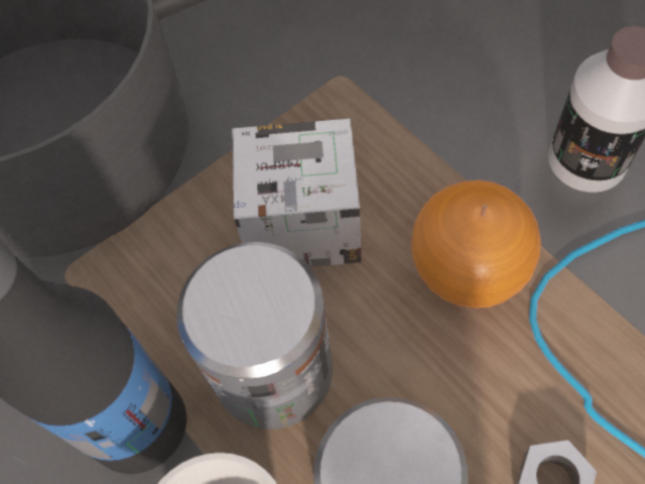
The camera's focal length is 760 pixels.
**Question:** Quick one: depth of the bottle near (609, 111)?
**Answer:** It's 0.454m away.

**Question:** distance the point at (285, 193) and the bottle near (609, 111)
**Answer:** It comes to 0.203m.

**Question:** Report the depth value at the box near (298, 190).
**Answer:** The camera is 0.454m from the box near (298, 190).

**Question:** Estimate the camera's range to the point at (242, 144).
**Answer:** I'd estimate 0.471m.

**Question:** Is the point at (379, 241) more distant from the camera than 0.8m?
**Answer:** Nope.

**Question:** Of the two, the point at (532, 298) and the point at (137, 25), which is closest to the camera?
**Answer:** It looks like the point at (532, 298) is nearer.

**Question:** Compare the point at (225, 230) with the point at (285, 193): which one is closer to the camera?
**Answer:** the point at (285, 193)

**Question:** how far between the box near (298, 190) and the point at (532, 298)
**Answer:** My estimate is 0.169m.

